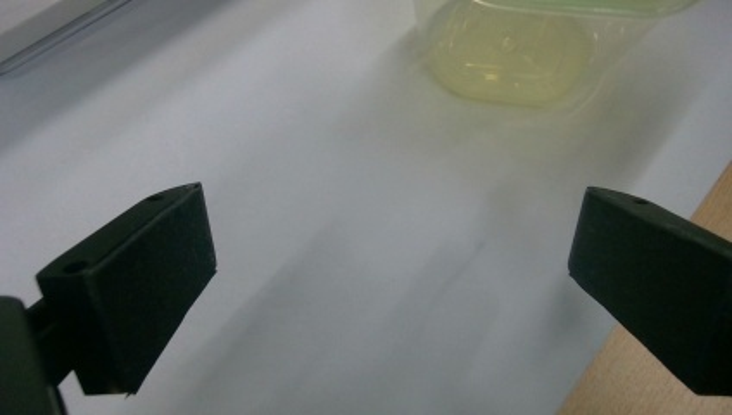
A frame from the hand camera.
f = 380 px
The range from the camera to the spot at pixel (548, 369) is 110 millimeters.
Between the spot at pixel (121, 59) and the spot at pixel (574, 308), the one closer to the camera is the spot at pixel (574, 308).
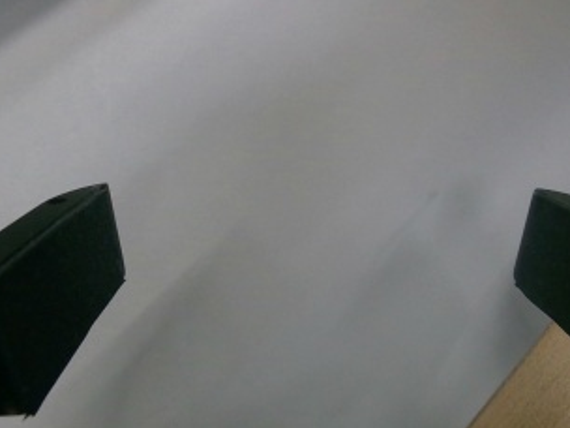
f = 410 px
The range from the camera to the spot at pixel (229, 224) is 126 millimeters.
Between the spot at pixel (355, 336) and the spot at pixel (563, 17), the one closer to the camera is the spot at pixel (355, 336).
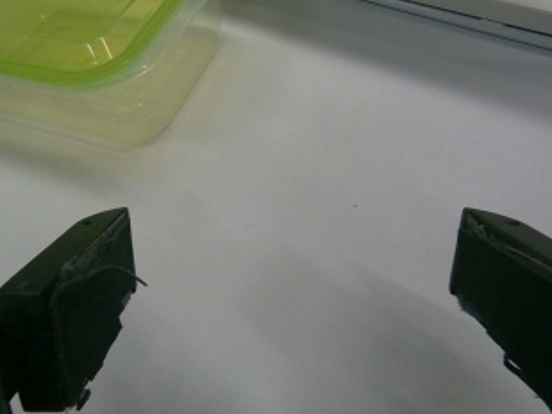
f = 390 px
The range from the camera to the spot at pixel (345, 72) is 181 millimeters.
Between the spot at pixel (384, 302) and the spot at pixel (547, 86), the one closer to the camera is the spot at pixel (384, 302).
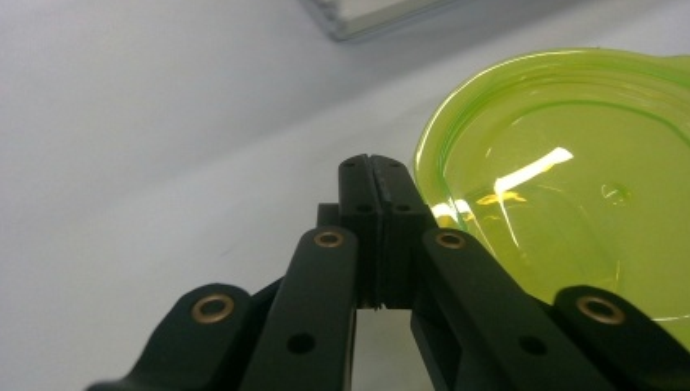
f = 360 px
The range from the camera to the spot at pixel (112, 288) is 149 millimeters.
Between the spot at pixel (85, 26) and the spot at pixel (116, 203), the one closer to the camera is the spot at pixel (116, 203).
